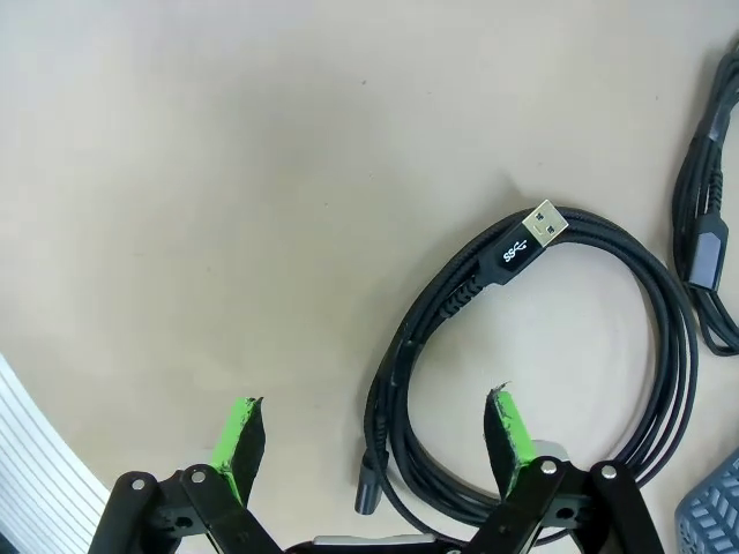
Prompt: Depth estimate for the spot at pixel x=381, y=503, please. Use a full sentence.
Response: Measured from the camera, the spot at pixel x=381, y=503 is 7.8in away.

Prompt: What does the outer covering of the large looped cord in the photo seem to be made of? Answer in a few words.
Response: Black braided fabric or plastic

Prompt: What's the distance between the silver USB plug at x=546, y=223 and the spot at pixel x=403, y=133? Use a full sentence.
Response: In the real scene, the silver USB plug at x=546, y=223 and the spot at pixel x=403, y=133 are separated by 2.5in, point to point.

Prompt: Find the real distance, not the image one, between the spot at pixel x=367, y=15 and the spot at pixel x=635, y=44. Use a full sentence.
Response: As the crow flies, the spot at pixel x=367, y=15 to the spot at pixel x=635, y=44 is 4.9in.

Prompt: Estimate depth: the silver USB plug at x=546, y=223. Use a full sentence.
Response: The silver USB plug at x=546, y=223 has a depth from the camera of 5.4in.

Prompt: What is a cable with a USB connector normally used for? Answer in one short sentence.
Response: It is used to connect devices so they can transfer data or power.

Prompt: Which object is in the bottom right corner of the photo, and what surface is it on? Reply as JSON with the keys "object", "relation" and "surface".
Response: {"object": "blue-grey basket with holes", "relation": "on", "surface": "beige tabletop"}

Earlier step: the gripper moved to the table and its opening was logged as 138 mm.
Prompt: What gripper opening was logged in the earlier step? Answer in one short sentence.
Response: The logged gripper opening was 138 mm.

